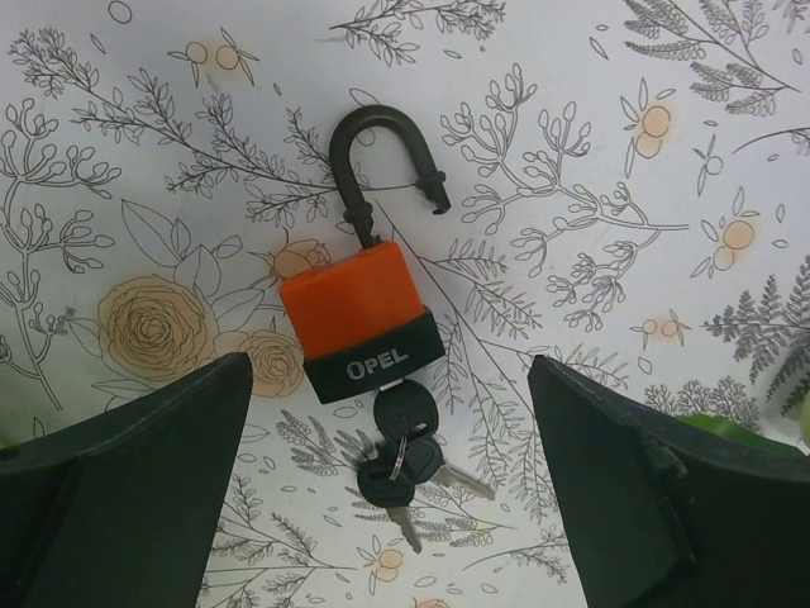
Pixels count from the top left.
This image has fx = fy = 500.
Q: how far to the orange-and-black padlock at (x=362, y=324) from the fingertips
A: About 2 cm from the orange-and-black padlock at (x=362, y=324).
